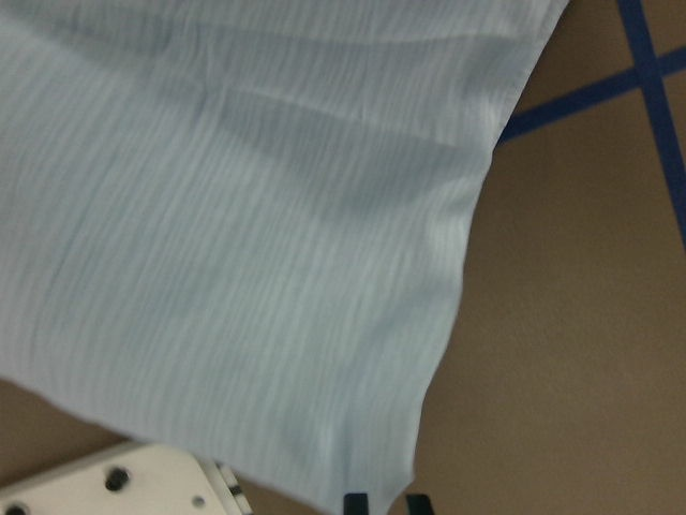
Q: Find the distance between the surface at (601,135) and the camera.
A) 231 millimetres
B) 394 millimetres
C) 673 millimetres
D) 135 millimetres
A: A)
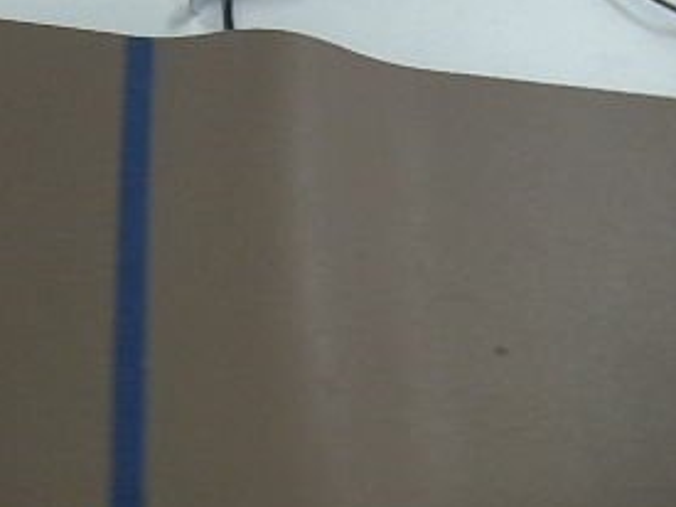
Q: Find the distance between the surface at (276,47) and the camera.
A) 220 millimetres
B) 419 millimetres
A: B)
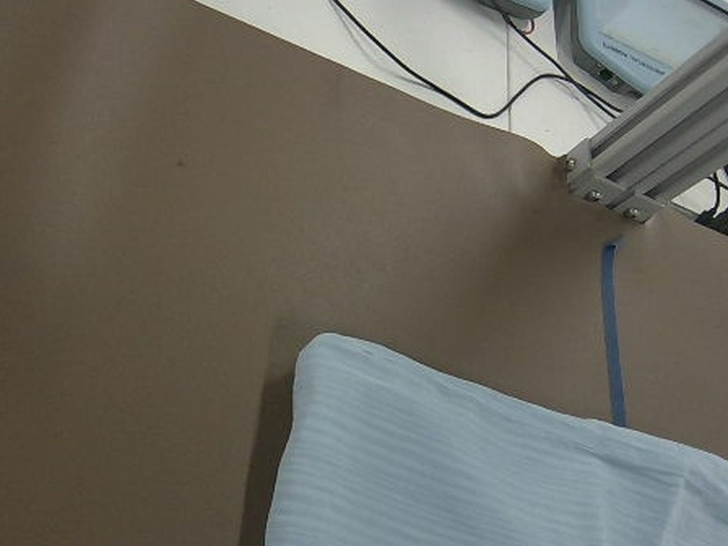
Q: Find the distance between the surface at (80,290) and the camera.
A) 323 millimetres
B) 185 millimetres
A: A)
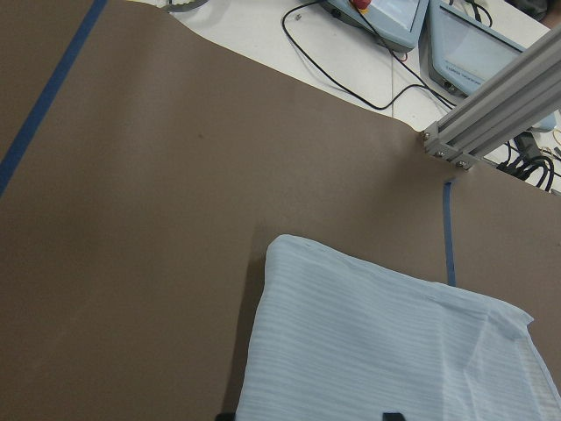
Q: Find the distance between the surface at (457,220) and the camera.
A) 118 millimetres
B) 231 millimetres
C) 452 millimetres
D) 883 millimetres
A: C)
